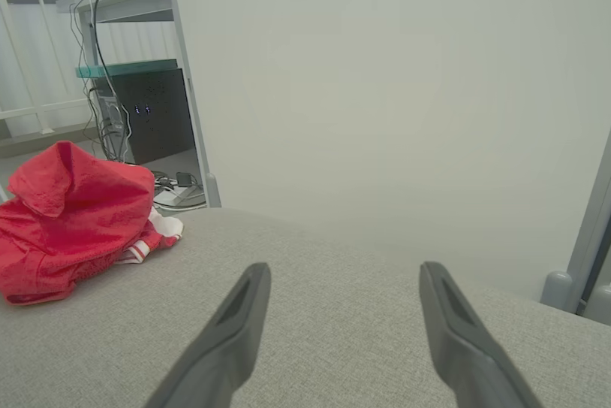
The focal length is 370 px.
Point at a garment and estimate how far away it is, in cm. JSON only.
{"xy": [59, 232], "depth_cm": 37.3}
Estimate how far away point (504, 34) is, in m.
0.538
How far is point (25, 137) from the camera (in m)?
2.547
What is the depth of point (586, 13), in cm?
47.1
